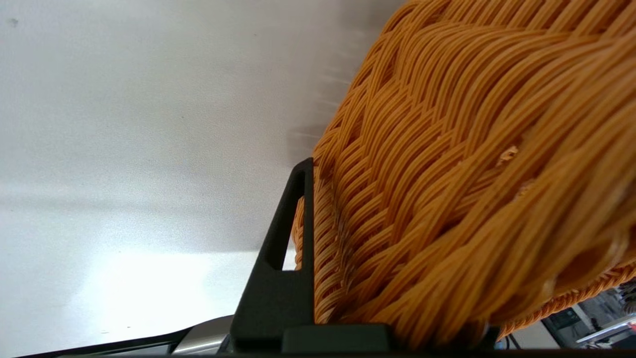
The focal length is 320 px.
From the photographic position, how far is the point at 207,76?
11.6 cm

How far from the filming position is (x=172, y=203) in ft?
0.523

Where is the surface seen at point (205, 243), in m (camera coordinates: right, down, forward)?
(-0.071, 0.037, 0.193)

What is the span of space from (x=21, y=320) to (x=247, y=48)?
0.723 ft

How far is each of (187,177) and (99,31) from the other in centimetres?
6.9

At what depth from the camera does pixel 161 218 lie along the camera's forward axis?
0.164 m

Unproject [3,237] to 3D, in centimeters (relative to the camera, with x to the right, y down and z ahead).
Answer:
(-14.4, 2.5, 14.3)

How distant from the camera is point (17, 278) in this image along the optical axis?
0.545 ft

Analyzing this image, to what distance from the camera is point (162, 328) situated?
0.858ft

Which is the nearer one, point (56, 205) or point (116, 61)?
point (116, 61)

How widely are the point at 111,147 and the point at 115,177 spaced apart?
17mm

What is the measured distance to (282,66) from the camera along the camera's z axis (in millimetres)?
123

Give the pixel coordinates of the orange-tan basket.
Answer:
(447, 149)

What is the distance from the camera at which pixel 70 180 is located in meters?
0.132

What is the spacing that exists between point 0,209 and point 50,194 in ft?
0.065

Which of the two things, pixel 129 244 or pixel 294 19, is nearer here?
pixel 294 19

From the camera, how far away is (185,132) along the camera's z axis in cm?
13.1

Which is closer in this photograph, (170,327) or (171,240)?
(171,240)
